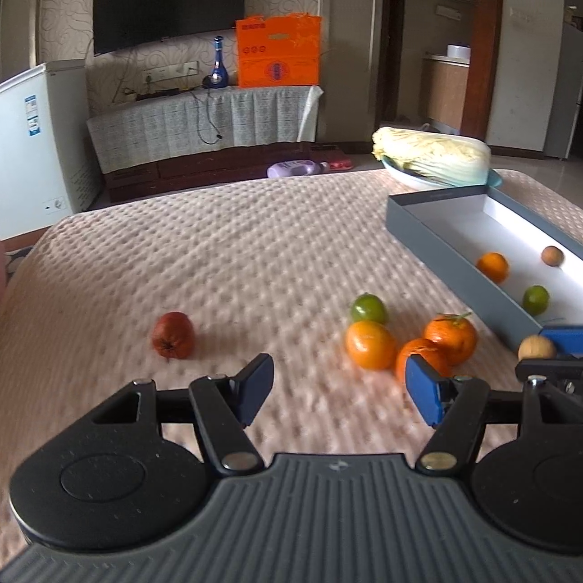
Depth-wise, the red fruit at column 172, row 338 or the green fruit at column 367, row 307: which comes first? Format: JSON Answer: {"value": "red fruit"}
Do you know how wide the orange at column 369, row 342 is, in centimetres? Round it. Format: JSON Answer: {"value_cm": 3}
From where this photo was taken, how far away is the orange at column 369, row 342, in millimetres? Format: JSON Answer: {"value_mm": 218}
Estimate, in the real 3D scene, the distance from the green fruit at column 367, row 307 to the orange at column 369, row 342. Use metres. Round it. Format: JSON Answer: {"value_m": 0.04}
